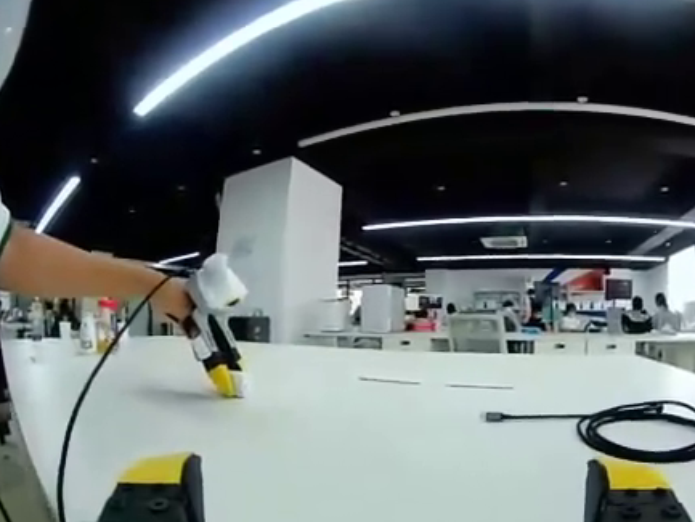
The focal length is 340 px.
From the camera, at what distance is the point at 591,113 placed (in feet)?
7.56

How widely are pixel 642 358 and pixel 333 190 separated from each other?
3832 millimetres

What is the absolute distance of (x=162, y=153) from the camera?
341.4cm

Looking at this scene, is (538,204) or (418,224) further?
(418,224)

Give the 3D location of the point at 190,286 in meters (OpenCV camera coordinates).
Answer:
(-0.237, 0.030, 0.471)

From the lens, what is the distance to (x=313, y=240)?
12.372ft

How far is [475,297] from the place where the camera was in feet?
17.76

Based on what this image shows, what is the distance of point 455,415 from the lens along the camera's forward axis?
371 mm

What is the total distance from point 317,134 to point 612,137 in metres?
3.02

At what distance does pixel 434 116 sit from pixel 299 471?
3.04 metres

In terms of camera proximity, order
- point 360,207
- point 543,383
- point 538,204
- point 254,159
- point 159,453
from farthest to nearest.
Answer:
point 360,207
point 538,204
point 254,159
point 543,383
point 159,453

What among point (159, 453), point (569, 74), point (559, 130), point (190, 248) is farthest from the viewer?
point (190, 248)

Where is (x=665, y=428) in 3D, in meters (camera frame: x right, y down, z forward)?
(0.336, 0.164, 0.206)

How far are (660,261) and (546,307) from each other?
8.677 feet

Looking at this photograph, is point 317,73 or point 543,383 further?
point 317,73

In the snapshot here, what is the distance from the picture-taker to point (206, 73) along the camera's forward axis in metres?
2.35

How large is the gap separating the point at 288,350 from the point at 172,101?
2.74 metres

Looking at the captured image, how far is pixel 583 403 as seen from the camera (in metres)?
0.35

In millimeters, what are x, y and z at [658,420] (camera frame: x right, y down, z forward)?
(355, 168, 231)

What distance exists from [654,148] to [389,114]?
9.339ft

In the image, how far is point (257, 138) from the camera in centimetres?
336.3

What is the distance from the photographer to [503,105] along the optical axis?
2485mm
